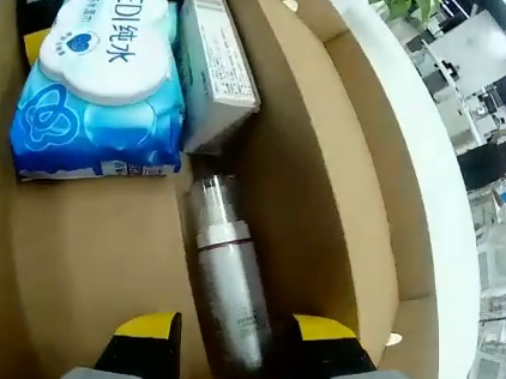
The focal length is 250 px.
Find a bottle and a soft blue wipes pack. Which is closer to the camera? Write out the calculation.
Bottle: at (233, 289), depth ≈ 12.9 cm
Soft blue wipes pack: at (100, 113), depth ≈ 10.0 cm
Comparison: 10.0 < 12.9
Closer: soft blue wipes pack
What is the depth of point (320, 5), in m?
0.18
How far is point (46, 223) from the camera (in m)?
0.12
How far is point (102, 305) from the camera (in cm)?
12.2
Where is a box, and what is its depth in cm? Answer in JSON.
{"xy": [216, 79], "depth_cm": 11.7}
